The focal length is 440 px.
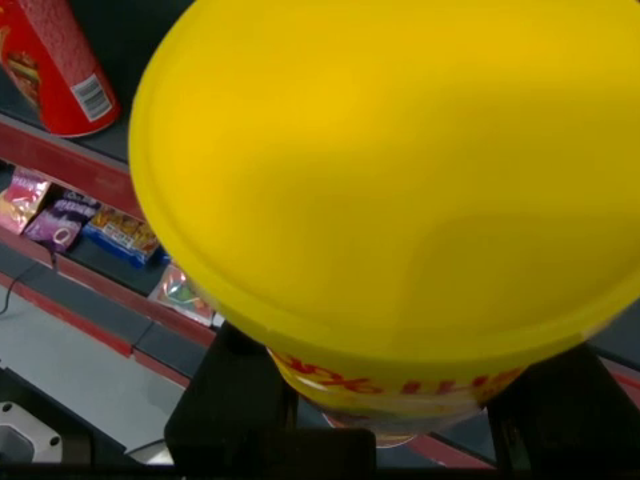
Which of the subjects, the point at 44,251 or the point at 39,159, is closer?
the point at 39,159

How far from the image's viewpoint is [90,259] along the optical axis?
2.758 ft

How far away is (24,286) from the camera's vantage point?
4.302 feet

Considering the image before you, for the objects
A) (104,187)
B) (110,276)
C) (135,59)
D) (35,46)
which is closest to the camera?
(35,46)

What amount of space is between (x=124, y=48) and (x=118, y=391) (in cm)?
100.4

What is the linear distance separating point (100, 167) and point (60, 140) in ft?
0.176

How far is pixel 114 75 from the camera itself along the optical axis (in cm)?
46.1

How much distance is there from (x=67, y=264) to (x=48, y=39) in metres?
0.631

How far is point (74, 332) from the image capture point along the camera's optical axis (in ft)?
4.294

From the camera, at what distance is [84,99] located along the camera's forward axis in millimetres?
371

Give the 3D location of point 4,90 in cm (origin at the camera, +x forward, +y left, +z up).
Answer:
(46.0, 31.5, 15.1)

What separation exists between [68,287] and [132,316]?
0.229m

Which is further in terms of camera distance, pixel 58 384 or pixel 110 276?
pixel 58 384

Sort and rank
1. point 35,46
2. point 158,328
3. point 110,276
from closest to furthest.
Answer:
point 35,46 → point 110,276 → point 158,328

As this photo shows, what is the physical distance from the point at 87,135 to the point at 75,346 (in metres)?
1.086

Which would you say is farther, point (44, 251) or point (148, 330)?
point (148, 330)

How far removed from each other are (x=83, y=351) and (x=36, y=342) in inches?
6.29

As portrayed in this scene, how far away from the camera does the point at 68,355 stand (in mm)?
1280

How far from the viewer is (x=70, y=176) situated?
16.16 inches

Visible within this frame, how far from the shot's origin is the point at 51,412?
410mm

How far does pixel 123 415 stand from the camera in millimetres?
1180

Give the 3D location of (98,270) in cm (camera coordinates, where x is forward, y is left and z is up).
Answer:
(82.7, 40.4, -5.5)

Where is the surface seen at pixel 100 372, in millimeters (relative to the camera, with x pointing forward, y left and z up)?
(1240, 599, -364)
